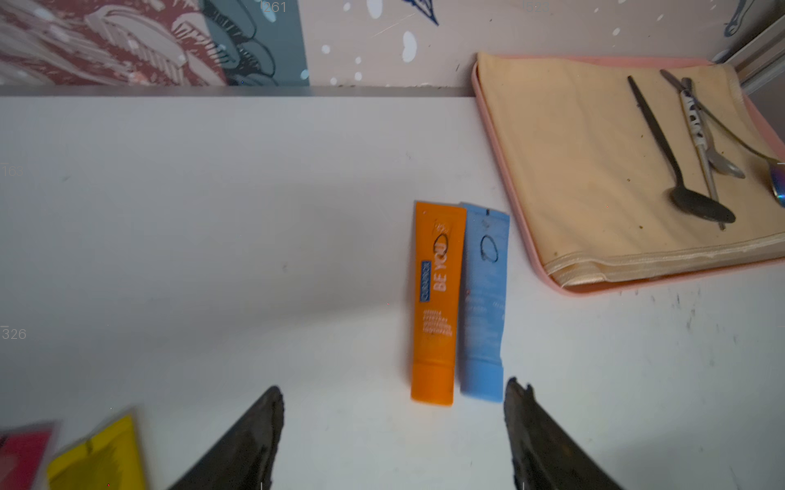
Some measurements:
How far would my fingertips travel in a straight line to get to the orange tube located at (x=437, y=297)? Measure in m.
0.112 m

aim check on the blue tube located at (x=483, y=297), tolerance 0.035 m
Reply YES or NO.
NO

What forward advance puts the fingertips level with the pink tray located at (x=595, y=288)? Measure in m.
0.132 m

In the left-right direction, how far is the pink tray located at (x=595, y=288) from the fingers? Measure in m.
0.177 m right

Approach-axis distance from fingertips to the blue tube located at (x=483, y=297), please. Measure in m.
0.106 m

